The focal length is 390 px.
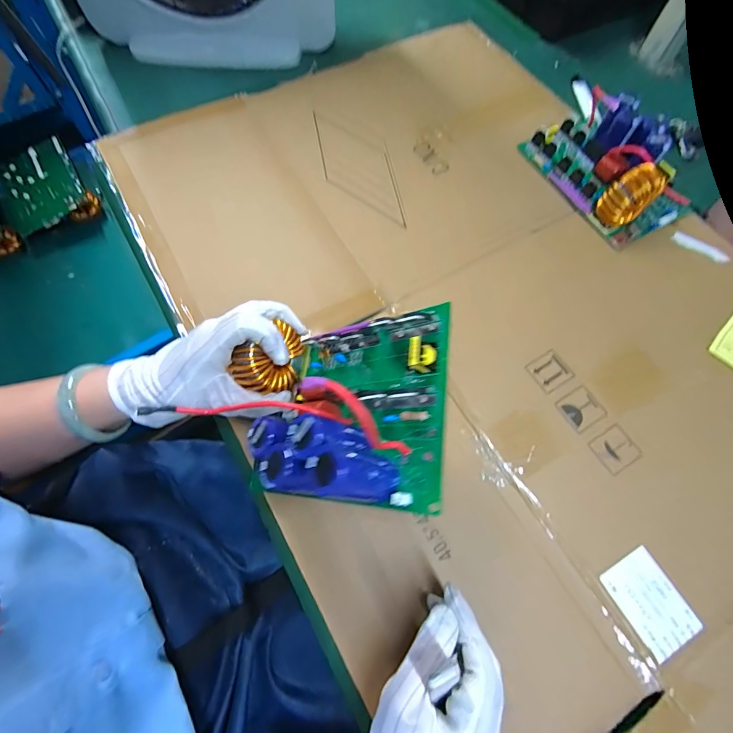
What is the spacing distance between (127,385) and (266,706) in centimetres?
31.9

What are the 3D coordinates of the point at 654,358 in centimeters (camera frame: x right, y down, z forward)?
(30.3, -0.9, 40.7)

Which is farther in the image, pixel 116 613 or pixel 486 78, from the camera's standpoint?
pixel 486 78

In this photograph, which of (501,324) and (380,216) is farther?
(380,216)

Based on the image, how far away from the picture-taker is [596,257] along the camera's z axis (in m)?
0.46

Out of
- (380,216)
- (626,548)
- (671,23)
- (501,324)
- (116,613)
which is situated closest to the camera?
(116,613)

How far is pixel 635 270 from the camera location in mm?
453

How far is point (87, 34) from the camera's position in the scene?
596 mm

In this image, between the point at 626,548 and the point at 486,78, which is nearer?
the point at 626,548

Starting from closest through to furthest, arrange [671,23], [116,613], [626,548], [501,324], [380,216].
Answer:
[116,613] < [626,548] < [501,324] < [380,216] < [671,23]

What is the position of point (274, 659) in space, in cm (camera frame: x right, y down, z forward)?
(-9.0, 28.8, 37.9)

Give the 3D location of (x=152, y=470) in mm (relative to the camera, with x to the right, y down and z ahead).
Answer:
(-237, 115, 428)

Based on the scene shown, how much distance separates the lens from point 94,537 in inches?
12.68

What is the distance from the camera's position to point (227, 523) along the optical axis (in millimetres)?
418

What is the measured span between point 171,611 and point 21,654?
0.14m

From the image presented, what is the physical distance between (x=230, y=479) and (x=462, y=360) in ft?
0.96

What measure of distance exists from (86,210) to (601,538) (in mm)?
959

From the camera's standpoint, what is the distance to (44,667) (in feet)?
0.75

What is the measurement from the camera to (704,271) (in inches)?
17.82

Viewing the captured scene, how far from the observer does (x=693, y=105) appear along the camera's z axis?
1.960ft

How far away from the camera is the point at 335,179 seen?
0.49 metres

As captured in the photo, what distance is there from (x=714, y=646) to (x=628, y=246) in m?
0.40
